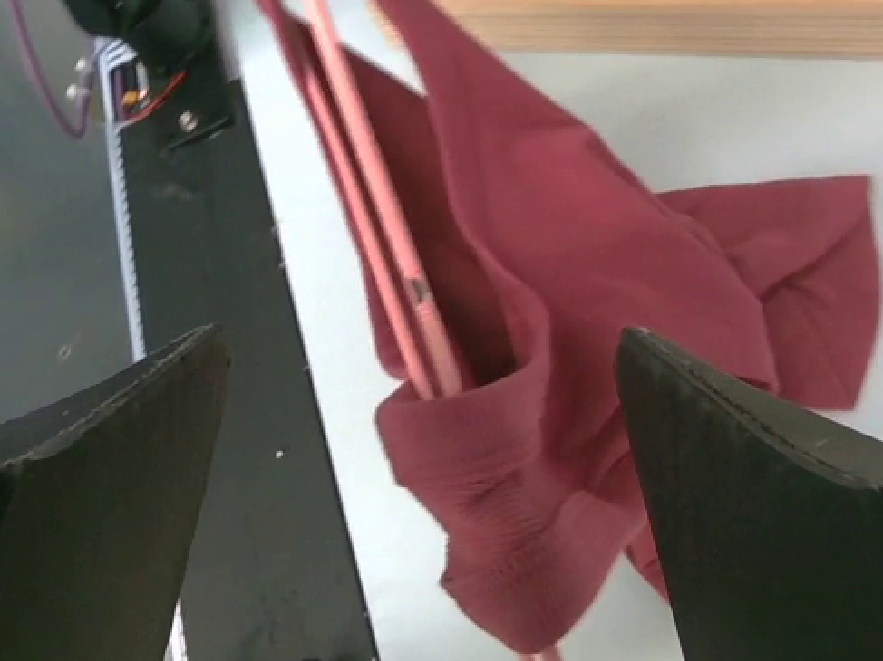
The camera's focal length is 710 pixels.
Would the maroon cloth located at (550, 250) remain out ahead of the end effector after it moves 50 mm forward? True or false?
True.

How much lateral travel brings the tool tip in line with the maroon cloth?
53 mm right.

